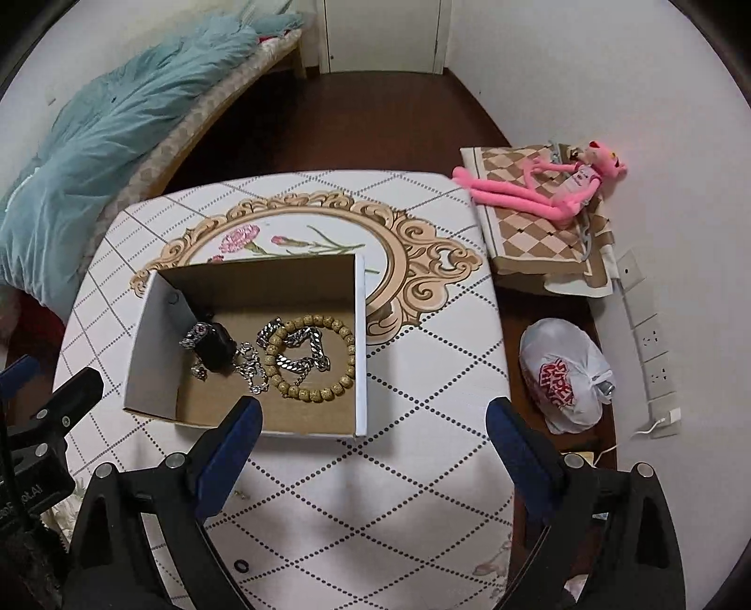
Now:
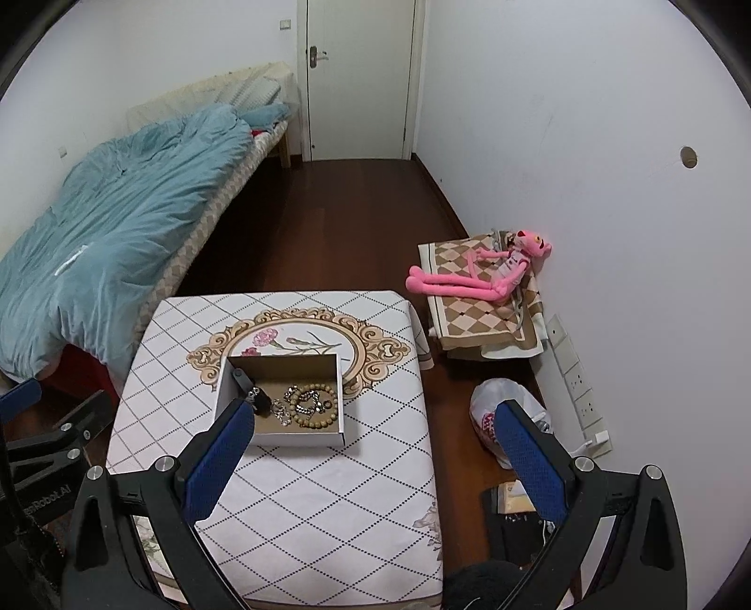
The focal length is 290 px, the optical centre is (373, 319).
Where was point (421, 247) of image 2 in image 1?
[464, 151]
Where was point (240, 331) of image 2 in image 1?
[205, 232]
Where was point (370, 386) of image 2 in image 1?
[415, 321]
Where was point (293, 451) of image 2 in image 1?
[271, 442]
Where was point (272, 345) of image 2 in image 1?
[247, 250]
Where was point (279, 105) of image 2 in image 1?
[292, 14]
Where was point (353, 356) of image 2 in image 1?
[386, 267]
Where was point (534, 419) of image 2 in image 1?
[600, 378]
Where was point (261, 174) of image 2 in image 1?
[272, 87]
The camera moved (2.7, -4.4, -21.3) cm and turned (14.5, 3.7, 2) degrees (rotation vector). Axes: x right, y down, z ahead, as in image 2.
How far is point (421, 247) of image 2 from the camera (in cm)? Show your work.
In image 1: (464, 151)
Lens distortion: too large to triangulate
Estimated depth ≈ 110.5 cm
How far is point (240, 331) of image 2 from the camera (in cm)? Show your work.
In image 1: (205, 232)
Lens distortion: too large to triangulate
Estimated depth ≈ 51.5 cm
